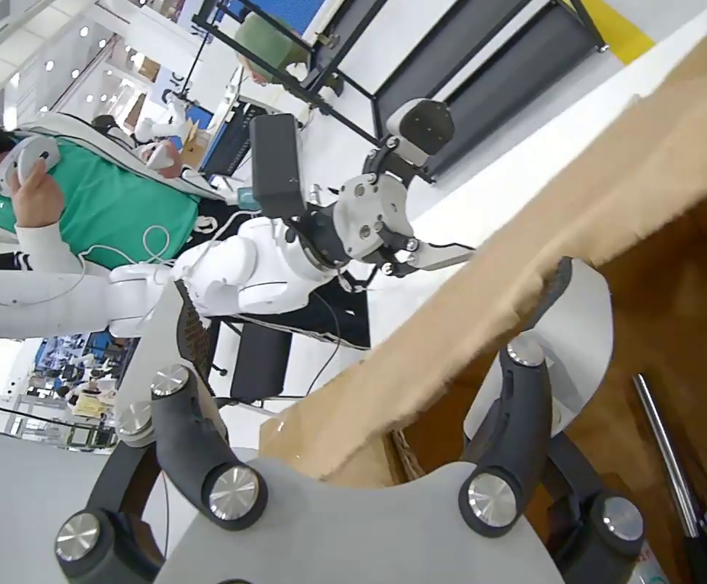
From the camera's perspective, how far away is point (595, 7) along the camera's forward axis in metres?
1.091

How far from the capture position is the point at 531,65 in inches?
48.41

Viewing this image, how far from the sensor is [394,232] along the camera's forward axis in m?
0.272

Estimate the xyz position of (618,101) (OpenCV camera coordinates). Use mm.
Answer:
(267, -192, 307)

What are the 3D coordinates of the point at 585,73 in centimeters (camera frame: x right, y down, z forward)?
(82.2, -77.9, 108.2)

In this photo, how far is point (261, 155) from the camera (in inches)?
8.78

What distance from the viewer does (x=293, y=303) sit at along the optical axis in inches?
14.84

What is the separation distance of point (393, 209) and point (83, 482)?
464 millimetres

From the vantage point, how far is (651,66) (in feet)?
0.931

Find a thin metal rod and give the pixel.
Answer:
(665, 444)

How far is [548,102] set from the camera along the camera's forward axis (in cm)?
118.5

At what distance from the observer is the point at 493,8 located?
103.0cm
